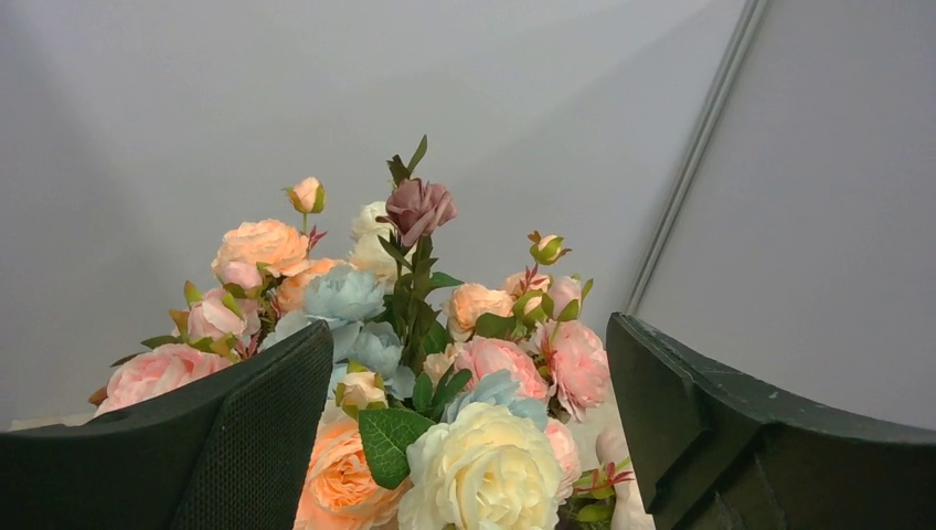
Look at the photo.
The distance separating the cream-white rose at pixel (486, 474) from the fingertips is 8.1 cm.
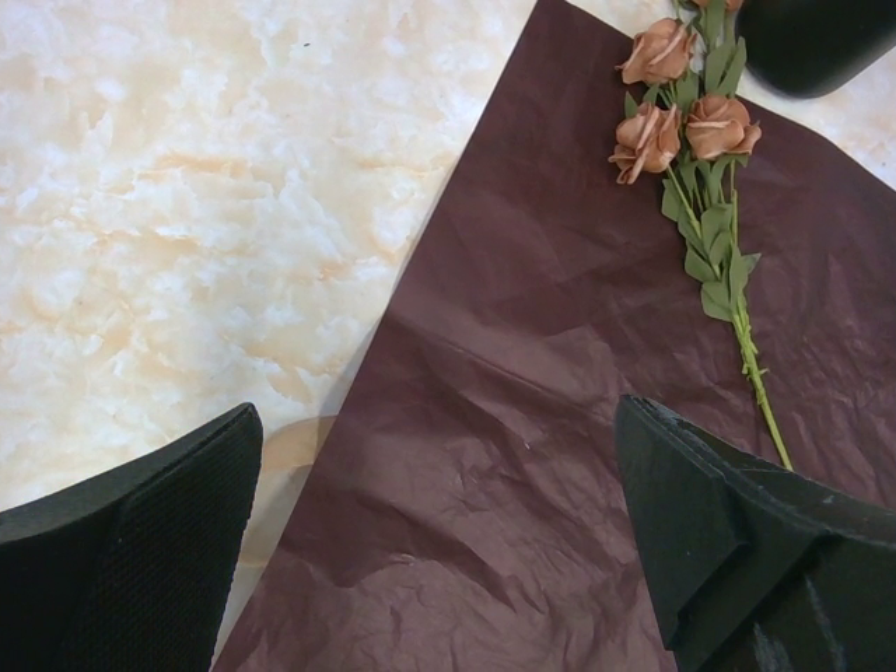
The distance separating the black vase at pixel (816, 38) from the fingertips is 41.5 cm.
